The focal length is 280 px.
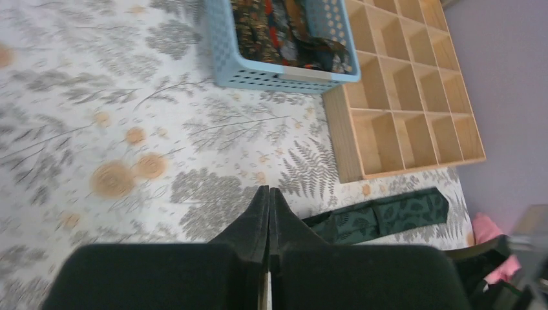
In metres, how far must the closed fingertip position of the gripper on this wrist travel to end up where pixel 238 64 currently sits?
0.213

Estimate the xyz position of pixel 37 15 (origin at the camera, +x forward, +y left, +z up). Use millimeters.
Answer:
(290, 251, 150)

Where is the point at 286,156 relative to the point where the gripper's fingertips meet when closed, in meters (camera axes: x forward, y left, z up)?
(0.268, -0.019, 0.021)

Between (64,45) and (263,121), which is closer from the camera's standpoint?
(64,45)

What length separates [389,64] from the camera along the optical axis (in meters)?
0.556

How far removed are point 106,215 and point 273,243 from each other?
269mm

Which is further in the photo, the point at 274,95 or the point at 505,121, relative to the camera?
the point at 505,121

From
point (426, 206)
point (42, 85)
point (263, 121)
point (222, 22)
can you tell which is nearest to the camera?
point (42, 85)

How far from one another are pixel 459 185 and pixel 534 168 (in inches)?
5.74

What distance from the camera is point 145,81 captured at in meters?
0.333

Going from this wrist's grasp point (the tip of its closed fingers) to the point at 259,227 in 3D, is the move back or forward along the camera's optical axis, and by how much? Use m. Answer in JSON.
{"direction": "back", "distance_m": 0.059}

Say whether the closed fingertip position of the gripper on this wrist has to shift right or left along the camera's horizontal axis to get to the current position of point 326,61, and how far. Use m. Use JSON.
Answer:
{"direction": "right", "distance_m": 0.081}

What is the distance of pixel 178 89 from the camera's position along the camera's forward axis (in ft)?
1.155

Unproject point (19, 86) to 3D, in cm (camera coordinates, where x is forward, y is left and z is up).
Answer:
(26.9, 25.0, 7.0)

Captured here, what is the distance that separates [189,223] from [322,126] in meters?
0.265

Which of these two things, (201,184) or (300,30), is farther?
(300,30)

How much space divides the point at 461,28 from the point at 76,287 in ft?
3.028

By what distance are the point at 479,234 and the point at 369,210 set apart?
37.0cm

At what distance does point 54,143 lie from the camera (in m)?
0.273

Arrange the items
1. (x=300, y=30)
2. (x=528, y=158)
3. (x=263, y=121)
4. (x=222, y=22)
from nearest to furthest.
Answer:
(x=222, y=22) < (x=263, y=121) < (x=300, y=30) < (x=528, y=158)

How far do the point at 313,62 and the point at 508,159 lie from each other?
1.800 ft

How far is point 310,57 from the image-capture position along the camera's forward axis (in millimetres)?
456

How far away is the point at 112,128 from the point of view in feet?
0.995

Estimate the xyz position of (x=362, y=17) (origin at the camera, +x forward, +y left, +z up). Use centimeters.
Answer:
(53.5, -16.9, 27.3)

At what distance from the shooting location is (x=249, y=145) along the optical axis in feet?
1.275

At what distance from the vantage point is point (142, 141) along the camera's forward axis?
0.316m

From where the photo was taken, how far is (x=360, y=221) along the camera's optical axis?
0.449 meters
